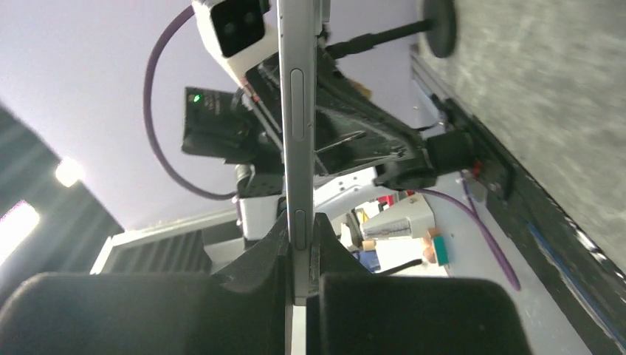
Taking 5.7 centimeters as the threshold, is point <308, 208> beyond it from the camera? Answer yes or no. Yes
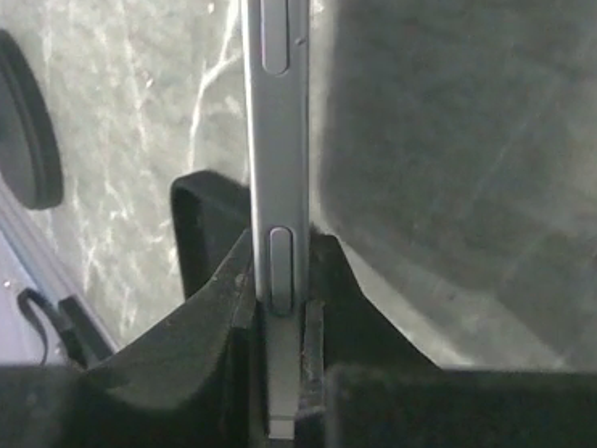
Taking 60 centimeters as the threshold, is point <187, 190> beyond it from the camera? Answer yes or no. No
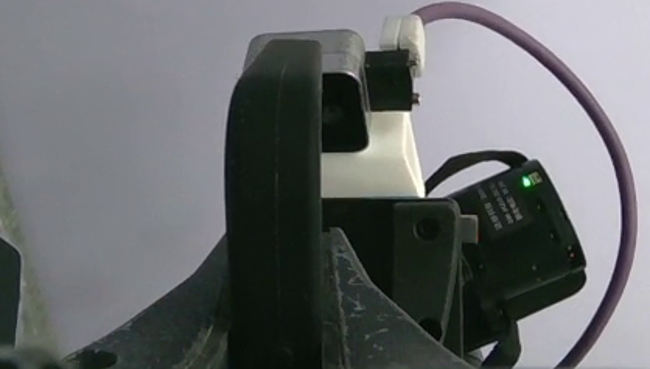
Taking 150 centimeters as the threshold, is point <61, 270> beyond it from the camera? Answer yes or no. No
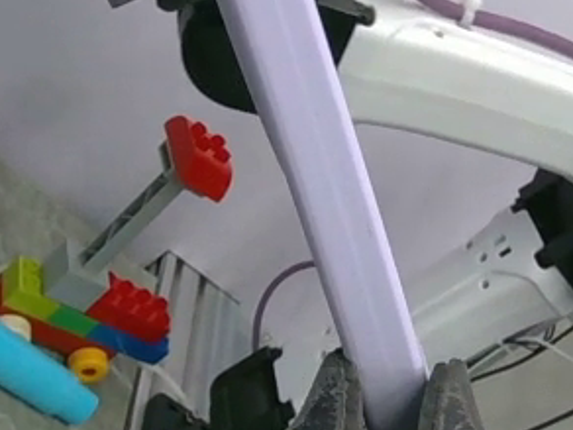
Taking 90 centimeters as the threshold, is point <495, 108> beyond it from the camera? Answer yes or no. No
